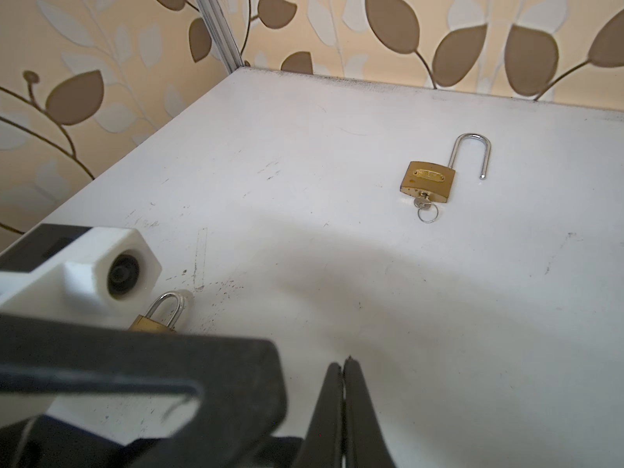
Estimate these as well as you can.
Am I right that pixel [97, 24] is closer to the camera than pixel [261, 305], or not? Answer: No
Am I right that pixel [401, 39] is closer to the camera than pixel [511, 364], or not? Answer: No
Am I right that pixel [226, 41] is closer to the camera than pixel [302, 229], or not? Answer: No
